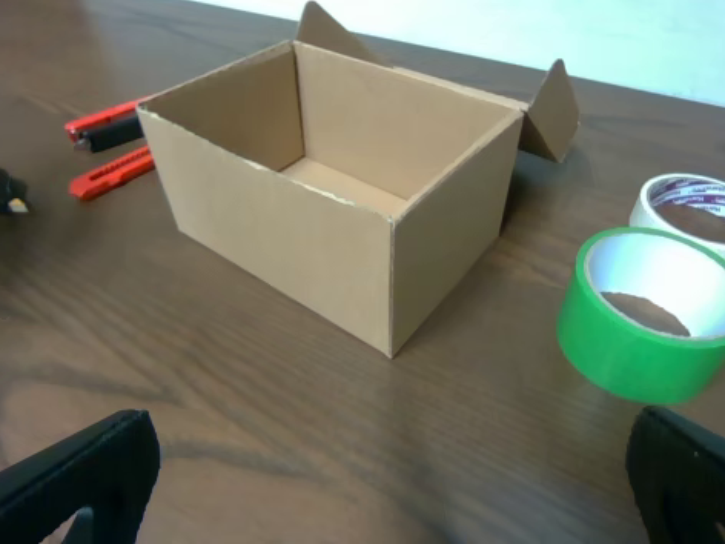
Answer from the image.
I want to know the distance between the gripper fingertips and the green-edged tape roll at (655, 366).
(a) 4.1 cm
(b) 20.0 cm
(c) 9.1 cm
b
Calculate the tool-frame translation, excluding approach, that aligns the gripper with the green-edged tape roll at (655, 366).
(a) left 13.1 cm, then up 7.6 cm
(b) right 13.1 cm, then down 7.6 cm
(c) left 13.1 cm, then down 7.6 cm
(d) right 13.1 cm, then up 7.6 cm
b
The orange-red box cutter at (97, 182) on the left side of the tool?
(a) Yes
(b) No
a
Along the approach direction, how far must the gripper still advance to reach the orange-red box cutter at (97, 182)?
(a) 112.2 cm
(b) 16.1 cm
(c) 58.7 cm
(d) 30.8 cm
d
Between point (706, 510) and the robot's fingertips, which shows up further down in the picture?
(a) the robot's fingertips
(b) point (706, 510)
b
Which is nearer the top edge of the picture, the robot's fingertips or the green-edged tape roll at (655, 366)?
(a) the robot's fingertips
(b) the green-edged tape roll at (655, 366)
b
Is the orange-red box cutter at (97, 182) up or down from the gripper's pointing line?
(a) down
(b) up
a
